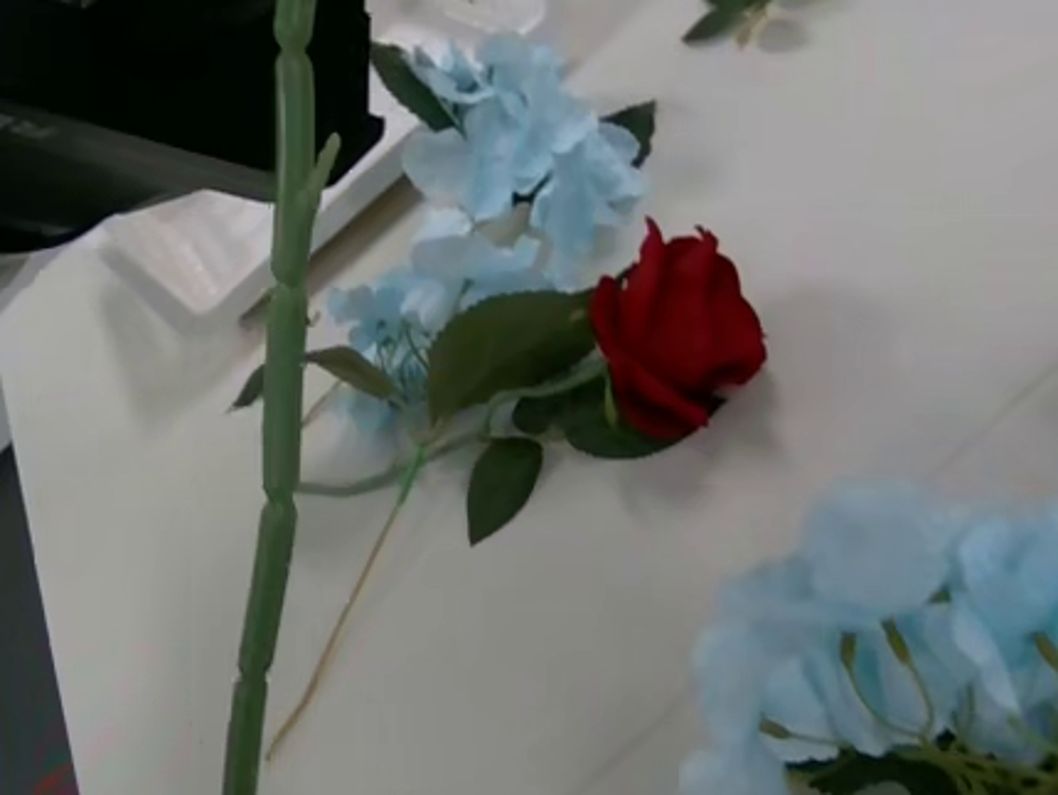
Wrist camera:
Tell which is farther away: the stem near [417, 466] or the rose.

The stem.

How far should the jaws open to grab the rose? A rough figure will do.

Approximately 6 centimetres.

